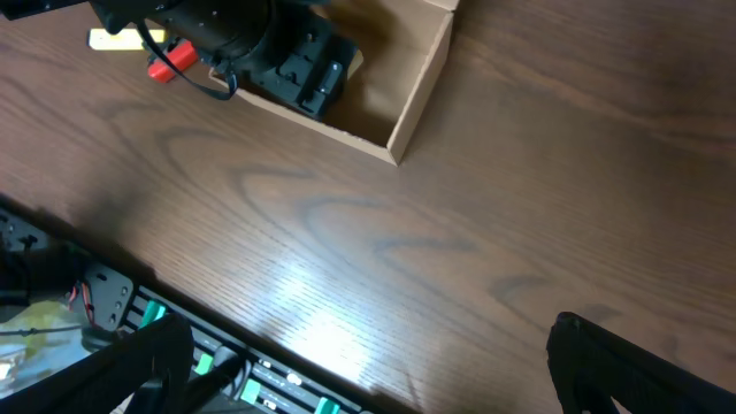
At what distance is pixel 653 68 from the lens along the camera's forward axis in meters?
0.384

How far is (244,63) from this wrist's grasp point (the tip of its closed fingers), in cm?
22.6

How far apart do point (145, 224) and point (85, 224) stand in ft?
0.294

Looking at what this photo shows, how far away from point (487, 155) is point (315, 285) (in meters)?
0.243

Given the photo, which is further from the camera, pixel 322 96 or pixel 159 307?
pixel 159 307

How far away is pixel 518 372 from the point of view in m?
0.397

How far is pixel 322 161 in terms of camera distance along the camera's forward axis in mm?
437

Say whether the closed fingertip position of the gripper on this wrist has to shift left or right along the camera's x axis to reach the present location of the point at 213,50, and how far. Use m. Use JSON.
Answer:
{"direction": "left", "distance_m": 0.094}

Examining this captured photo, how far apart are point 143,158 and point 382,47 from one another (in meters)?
0.331

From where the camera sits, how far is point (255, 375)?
42.4cm

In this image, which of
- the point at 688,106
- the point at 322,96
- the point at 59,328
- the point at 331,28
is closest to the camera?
the point at 331,28

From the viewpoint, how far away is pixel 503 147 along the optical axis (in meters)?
0.406

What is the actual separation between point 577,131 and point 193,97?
0.451 m

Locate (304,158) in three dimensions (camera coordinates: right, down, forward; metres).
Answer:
(-0.071, -0.056, 0.441)

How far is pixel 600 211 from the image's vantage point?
38.8 centimetres

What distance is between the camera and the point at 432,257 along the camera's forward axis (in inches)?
16.30

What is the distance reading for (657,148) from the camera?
15.02 inches

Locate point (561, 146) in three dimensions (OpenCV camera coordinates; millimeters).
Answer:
(210, -63, 396)

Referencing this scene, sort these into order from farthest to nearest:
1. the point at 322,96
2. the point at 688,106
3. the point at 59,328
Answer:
the point at 59,328 → the point at 688,106 → the point at 322,96

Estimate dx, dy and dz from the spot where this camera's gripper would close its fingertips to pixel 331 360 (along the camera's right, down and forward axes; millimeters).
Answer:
(-38, 144, 335)

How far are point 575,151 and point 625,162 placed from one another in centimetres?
5.0

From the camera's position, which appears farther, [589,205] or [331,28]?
[589,205]

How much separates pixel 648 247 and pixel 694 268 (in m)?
0.046

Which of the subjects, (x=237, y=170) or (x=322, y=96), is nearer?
(x=322, y=96)

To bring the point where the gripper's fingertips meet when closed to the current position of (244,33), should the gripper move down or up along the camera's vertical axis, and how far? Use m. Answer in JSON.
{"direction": "up", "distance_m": 0.140}

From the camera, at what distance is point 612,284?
384 millimetres

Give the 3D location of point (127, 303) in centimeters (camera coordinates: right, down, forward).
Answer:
(-28.5, 11.7, 44.4)
